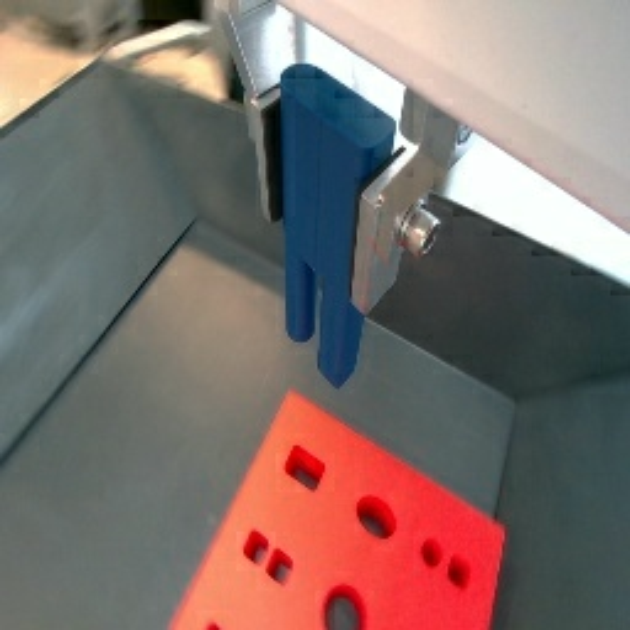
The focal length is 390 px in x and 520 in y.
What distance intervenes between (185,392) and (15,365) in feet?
0.634

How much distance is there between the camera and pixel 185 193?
0.581 m

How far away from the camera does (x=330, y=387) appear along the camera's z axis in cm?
47.2

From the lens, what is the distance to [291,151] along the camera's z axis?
0.129 metres

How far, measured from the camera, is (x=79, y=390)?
1.544 ft

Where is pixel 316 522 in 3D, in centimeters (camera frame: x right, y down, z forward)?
(0.8, 14.4, 35.3)

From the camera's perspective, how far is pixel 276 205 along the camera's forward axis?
150mm

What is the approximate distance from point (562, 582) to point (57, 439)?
1.718 ft

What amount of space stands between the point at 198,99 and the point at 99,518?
1.274 ft

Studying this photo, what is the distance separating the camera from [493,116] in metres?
0.068

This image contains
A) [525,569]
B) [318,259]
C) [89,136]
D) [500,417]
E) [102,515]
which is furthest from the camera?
[89,136]

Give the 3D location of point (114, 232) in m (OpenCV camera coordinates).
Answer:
(-0.265, -0.085, 0.524)

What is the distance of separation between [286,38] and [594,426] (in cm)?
41.2

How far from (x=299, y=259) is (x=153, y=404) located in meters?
0.369

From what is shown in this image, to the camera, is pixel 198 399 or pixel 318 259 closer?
pixel 318 259

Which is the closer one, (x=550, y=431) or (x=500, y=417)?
(x=550, y=431)

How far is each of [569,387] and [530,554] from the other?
15.0 cm

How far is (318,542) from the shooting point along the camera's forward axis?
1.133 feet

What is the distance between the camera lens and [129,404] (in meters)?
0.462

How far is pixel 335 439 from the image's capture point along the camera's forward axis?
0.390 m

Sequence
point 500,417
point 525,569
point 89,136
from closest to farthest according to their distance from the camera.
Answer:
point 525,569, point 500,417, point 89,136

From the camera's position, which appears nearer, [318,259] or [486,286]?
[318,259]

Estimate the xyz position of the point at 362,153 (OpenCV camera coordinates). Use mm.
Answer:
(15, -34, 107)
